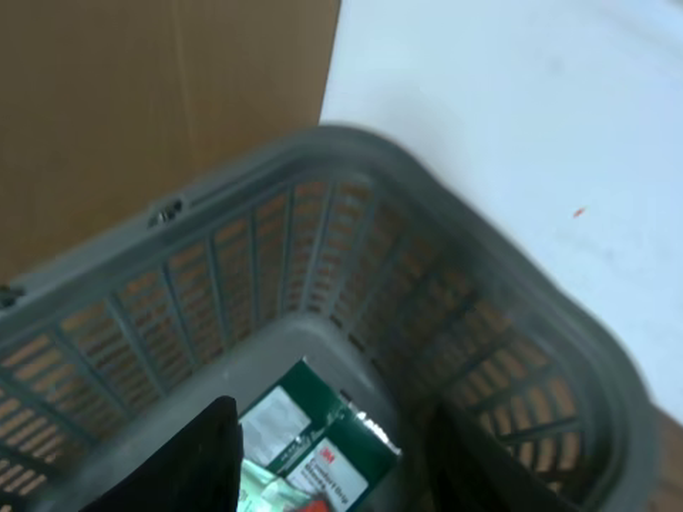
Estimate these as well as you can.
Query: Compute the depth of the package at <316, 441> in camera coordinates.
A. 99.9 centimetres
B. 45.5 centimetres
Result: B
Query: Quick one: in the hand's frame, is the package at <316, 441> up or down from the tool line, and how far?
A. up: 29.2 centimetres
B. down: 29.2 centimetres
Result: B
Query: How far left or right should I steer the arm to line up with the package at <316, 441>?
Result: Left: 1.5 centimetres
